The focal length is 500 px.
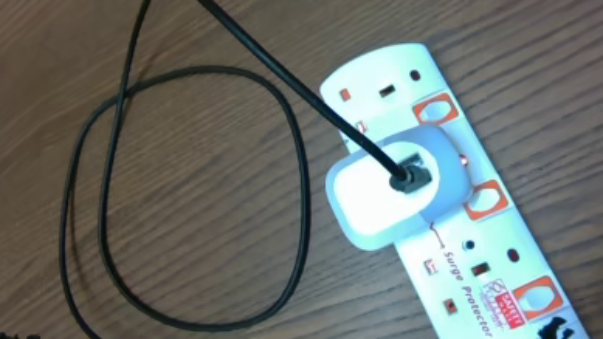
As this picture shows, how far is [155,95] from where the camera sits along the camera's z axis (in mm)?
381

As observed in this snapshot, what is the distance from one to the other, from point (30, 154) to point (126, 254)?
0.138m

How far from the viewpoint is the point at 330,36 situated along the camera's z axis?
0.332m

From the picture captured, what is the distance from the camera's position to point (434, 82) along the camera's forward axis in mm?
282

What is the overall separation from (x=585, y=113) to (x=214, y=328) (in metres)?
0.259

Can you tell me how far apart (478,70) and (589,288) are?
0.434ft

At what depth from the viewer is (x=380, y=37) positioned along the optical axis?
1.049 feet

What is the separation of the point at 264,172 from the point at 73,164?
0.559ft

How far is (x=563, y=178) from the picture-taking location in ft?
0.894

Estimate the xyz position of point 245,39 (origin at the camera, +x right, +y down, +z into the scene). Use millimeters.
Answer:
(-23, -53, 205)

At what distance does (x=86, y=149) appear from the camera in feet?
1.315

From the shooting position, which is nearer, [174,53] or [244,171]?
[244,171]

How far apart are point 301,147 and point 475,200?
115 millimetres

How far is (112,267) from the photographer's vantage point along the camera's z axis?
14.77 inches

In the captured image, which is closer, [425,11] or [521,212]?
[521,212]

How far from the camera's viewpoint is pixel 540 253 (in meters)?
0.256

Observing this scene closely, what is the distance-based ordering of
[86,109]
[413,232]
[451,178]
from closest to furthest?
[451,178]
[413,232]
[86,109]

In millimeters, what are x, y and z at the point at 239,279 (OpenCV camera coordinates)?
(-42, 74, 336)

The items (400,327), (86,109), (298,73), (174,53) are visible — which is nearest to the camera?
(400,327)

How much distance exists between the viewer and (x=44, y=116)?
1.387 ft

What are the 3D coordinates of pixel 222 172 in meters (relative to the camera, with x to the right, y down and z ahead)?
(-0.055, 0.002, 0.351)

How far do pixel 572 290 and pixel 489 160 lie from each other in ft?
0.263

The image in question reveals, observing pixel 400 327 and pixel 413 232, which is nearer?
pixel 413 232
